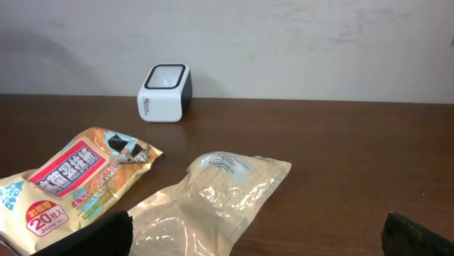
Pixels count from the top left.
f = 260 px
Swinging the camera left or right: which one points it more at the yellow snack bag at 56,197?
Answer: Left.
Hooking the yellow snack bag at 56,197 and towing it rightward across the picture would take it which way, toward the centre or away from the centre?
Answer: Toward the centre.
